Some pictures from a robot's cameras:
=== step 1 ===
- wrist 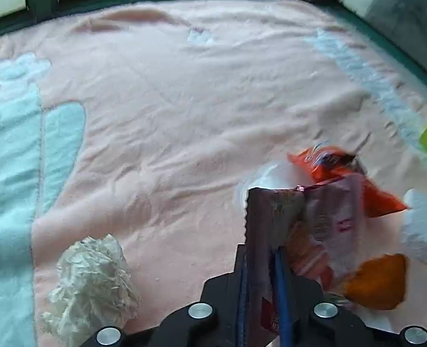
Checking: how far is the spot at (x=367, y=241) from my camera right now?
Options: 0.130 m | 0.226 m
0.226 m
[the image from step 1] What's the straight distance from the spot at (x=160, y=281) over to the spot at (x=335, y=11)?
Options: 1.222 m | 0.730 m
0.730 m
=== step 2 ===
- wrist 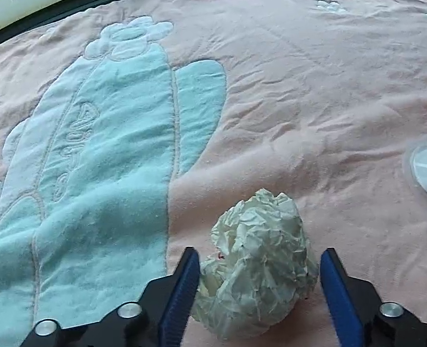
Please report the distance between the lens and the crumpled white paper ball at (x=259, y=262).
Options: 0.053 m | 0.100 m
0.100 m
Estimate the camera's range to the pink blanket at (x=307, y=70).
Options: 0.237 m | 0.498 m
0.237 m
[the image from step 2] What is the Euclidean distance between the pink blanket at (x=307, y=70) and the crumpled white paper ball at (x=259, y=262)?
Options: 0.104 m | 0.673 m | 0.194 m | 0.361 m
0.194 m
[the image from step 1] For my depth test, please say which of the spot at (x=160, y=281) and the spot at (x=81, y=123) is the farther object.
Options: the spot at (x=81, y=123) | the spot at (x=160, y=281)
the spot at (x=81, y=123)
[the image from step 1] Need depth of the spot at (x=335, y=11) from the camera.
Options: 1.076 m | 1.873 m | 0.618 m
0.618 m
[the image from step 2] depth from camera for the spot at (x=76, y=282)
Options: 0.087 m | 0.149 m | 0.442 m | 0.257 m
0.149 m
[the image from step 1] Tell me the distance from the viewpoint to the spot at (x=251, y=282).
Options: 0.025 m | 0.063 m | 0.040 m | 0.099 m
0.099 m
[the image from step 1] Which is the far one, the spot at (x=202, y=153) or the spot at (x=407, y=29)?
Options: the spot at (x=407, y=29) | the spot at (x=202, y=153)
the spot at (x=407, y=29)
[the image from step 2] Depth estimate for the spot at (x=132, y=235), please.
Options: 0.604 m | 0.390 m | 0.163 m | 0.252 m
0.163 m
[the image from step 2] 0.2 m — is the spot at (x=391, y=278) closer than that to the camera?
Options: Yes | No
Yes
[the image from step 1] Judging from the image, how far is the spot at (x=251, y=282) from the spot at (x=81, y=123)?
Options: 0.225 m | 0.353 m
0.225 m
